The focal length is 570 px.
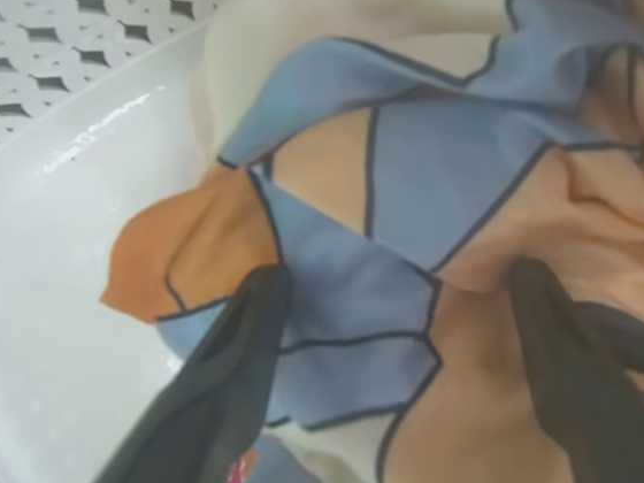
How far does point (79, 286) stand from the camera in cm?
17.1

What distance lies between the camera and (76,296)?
17.3 centimetres

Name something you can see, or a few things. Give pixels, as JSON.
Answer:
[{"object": "clothes", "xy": [462, 166]}]

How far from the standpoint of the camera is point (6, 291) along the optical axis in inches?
6.63

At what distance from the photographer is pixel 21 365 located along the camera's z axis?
0.182m

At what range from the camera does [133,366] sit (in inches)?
7.23

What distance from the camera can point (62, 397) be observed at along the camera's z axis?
187mm

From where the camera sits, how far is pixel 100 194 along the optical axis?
0.160 m

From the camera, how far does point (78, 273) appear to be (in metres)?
0.169
